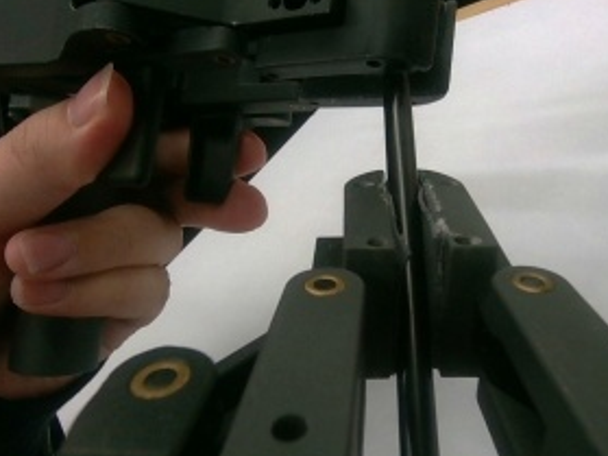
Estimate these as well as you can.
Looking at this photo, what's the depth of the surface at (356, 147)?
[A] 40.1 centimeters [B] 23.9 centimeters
[A] 40.1 centimeters
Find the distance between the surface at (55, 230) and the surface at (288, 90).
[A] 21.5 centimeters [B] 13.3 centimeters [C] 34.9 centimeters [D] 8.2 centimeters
[D] 8.2 centimeters
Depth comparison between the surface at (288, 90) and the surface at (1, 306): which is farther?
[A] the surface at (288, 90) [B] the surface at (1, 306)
[B] the surface at (1, 306)
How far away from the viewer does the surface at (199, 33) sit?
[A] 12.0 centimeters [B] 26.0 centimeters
[A] 12.0 centimeters
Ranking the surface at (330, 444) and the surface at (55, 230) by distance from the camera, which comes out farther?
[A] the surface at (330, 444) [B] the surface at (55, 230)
[B] the surface at (55, 230)
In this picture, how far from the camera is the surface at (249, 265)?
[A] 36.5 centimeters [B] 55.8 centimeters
[A] 36.5 centimeters
